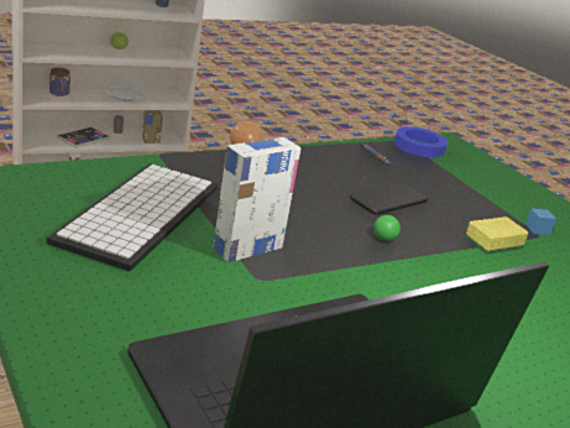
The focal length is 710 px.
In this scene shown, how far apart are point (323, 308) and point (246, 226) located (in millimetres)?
167

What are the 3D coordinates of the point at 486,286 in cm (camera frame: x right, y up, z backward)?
(19.3, -6.9, -68.3)

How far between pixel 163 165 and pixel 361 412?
2.325 ft

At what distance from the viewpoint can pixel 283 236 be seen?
1.087 m

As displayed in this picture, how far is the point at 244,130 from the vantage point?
1.348 meters

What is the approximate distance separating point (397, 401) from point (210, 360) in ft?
0.728

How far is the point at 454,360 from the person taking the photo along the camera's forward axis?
0.741 m

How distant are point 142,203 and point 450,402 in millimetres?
562

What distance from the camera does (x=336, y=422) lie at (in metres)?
0.695

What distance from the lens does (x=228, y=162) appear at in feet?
3.244

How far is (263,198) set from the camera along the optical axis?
102.0 cm

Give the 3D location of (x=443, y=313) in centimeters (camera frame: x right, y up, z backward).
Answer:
(14.9, -9.4, -67.3)

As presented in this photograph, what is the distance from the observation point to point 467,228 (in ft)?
3.998

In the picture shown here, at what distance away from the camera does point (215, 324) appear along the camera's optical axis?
885 mm
